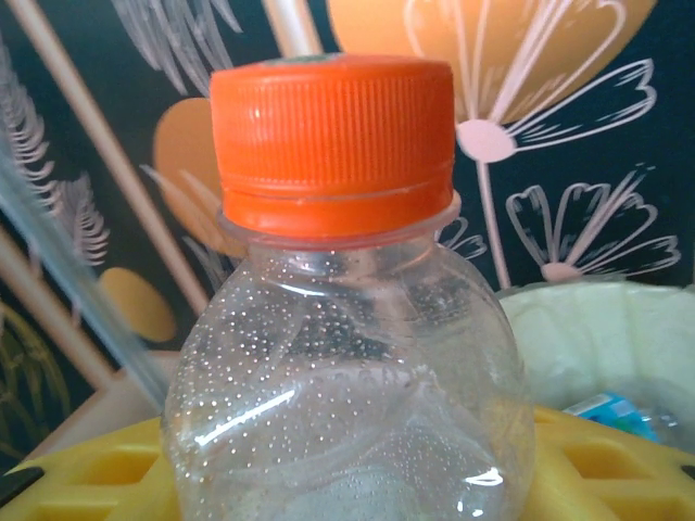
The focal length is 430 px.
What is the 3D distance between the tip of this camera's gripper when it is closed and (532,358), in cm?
34.8

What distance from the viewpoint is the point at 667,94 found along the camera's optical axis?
342mm

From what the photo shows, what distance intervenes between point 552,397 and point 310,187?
0.417 meters

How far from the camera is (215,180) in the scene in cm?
57.0

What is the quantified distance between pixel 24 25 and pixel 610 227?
73.3cm

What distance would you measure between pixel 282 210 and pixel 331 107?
0.059ft

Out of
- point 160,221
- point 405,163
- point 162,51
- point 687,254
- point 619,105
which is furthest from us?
point 160,221

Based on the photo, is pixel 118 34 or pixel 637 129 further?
pixel 118 34

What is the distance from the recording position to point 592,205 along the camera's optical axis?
1.349 feet

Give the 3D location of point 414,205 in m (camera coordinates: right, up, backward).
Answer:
(0.011, 0.010, -0.074)

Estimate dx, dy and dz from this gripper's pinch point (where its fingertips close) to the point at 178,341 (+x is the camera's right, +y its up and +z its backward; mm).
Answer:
(-332, -115, -745)

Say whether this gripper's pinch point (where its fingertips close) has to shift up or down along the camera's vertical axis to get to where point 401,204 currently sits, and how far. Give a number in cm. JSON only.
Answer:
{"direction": "up", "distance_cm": 4.5}

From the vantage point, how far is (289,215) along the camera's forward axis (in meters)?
0.071

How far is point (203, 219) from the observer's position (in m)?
0.620

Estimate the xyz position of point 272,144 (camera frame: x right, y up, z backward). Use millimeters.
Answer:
(-12, 19, -67)

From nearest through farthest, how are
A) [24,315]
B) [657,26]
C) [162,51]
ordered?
[657,26], [162,51], [24,315]

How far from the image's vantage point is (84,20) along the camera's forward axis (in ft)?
1.665

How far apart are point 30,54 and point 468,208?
60.4 cm

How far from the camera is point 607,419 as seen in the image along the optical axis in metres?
0.338

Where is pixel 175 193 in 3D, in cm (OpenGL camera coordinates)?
(-24.6, 10.2, -61.2)

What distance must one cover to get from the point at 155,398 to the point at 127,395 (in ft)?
0.211

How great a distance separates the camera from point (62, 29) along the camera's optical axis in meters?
0.526

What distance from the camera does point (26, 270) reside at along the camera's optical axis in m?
0.751

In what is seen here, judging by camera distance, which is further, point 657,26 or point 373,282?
point 657,26

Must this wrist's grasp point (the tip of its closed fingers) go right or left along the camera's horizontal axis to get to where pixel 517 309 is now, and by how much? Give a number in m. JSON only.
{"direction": "right", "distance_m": 0.148}

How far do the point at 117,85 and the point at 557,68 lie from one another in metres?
0.509

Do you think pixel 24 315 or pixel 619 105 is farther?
pixel 24 315
